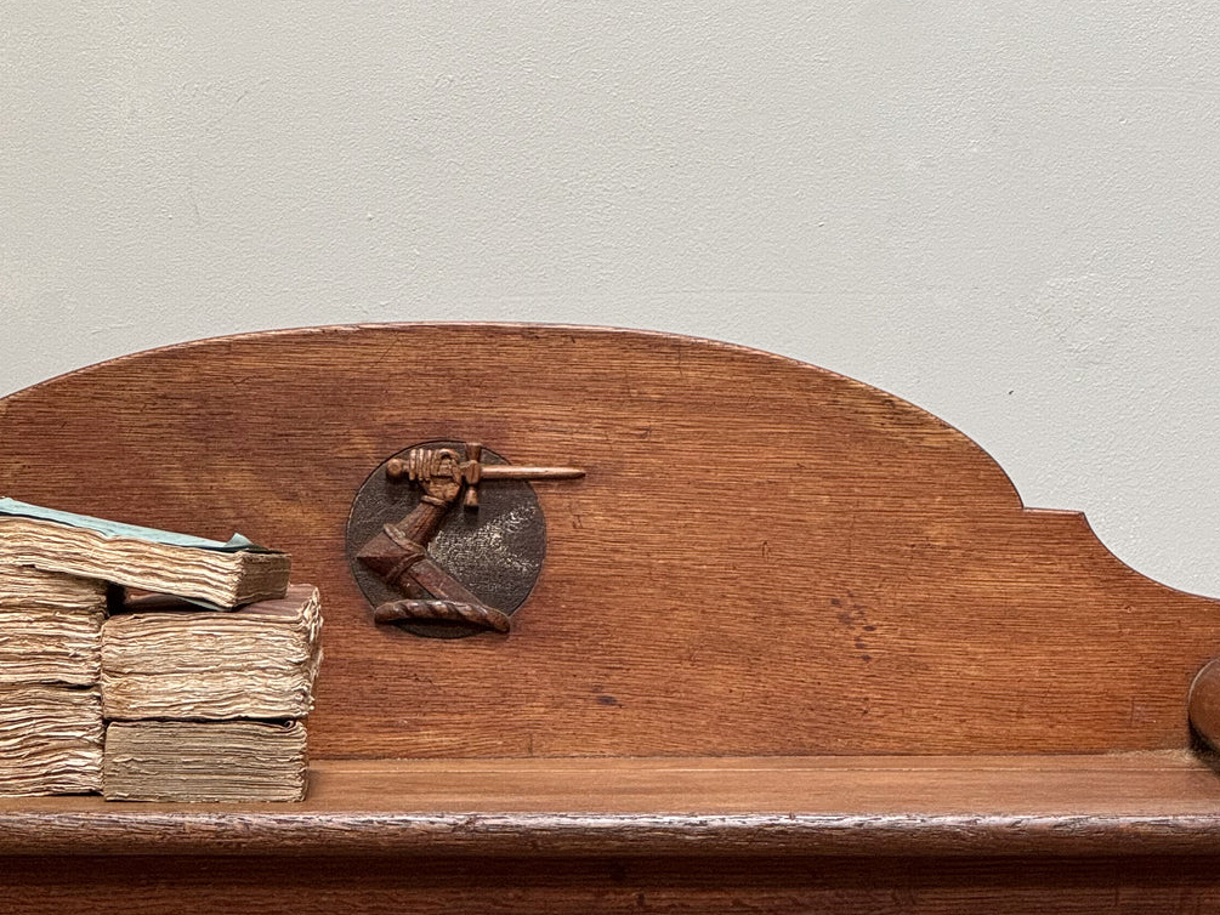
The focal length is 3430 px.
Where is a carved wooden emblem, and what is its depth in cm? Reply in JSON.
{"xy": [449, 538], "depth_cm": 182.8}
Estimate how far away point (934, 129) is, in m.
2.040
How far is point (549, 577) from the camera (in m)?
1.833
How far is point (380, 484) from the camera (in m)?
1.825
